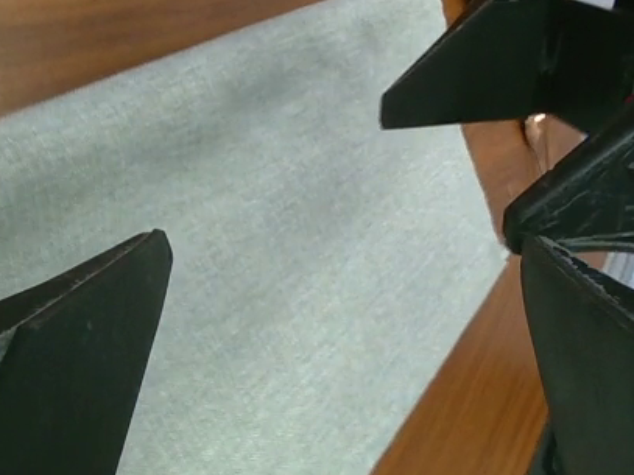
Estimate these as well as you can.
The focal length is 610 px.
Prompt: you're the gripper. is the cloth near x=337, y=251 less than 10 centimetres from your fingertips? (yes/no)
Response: no

